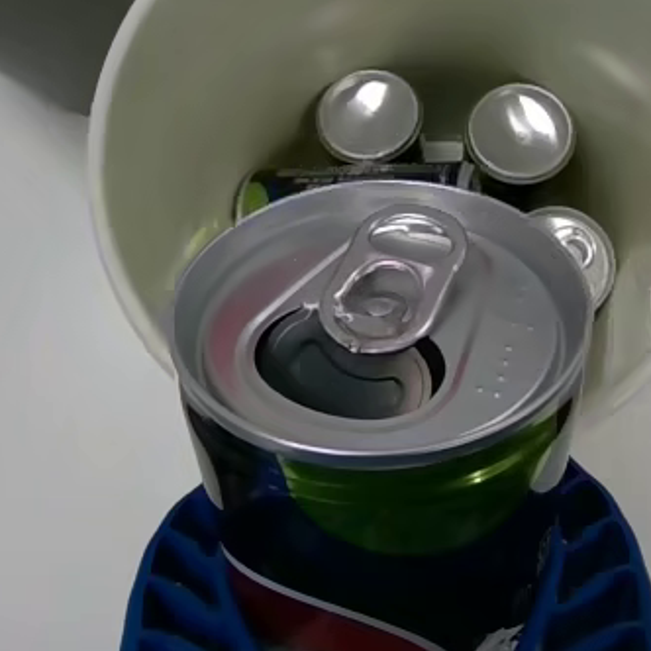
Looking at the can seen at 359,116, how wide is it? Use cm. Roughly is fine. 5 cm
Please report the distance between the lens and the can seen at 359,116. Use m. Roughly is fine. 0.37 m
